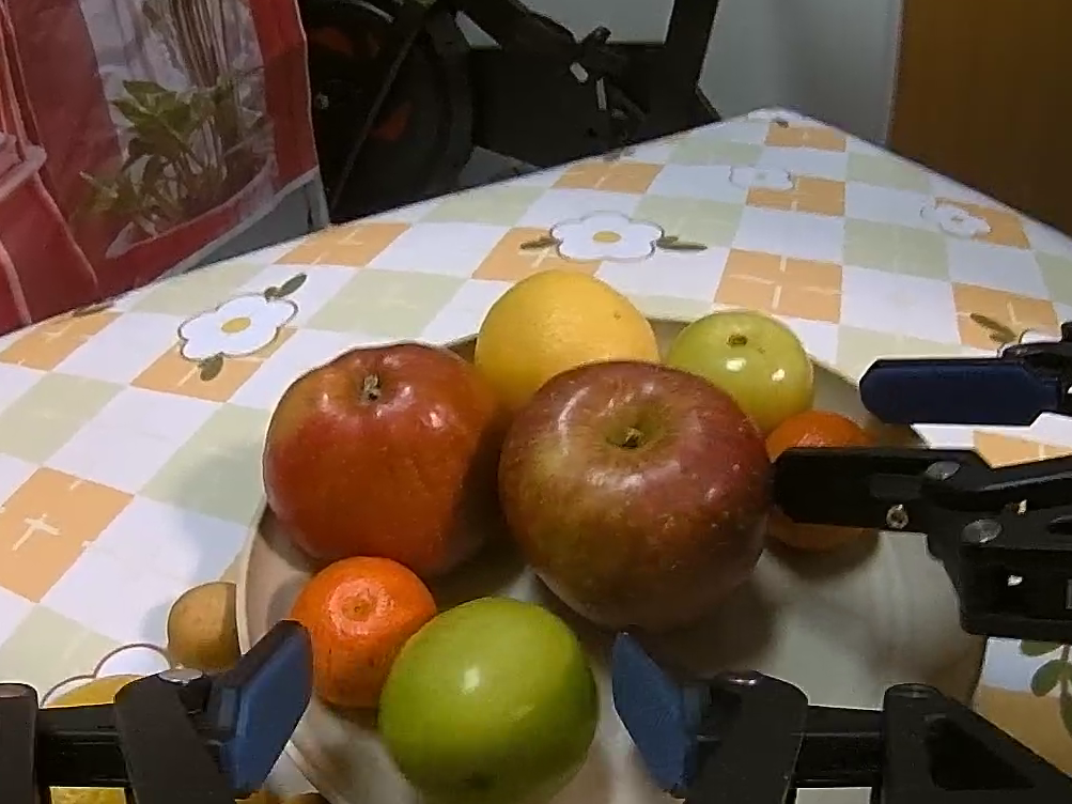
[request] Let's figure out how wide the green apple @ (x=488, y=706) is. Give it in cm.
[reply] 4.2 cm
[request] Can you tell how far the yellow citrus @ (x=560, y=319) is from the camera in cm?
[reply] 21.9 cm
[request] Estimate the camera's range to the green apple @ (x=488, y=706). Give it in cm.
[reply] 14.0 cm
